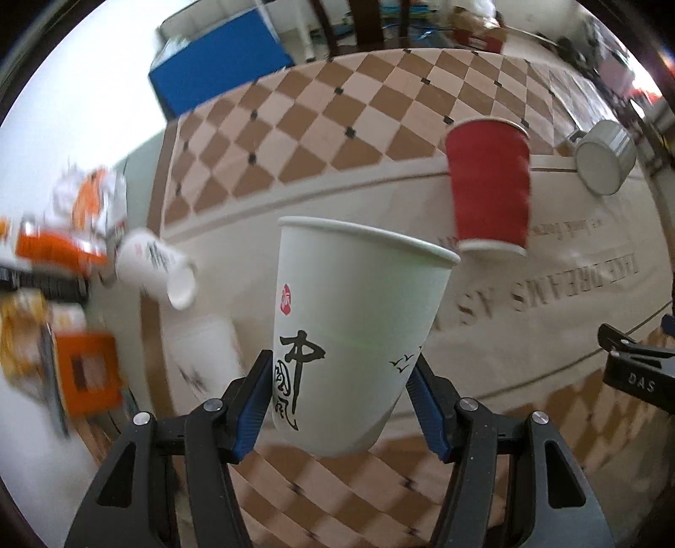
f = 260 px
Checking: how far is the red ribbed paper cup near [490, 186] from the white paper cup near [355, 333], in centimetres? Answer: About 16.9 cm.
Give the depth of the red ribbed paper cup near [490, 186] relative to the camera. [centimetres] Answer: About 16.4 cm.
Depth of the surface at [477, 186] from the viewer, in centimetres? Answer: About 17.0 cm.
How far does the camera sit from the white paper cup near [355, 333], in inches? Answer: About 2.9 in.
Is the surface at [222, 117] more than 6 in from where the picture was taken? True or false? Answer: True.
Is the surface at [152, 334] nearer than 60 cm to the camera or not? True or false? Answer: True.
